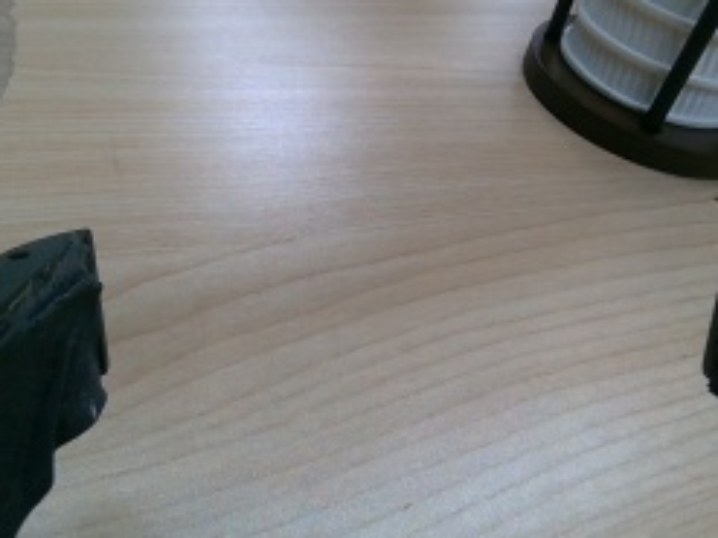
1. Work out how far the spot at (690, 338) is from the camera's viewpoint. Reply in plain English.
17.9 cm or so.
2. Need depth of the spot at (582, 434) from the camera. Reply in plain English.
14.9 cm or so.
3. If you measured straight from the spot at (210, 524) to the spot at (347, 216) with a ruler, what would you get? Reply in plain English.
Around 9.4 cm.
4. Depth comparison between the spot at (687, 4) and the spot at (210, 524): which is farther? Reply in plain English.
Probably the spot at (687, 4).
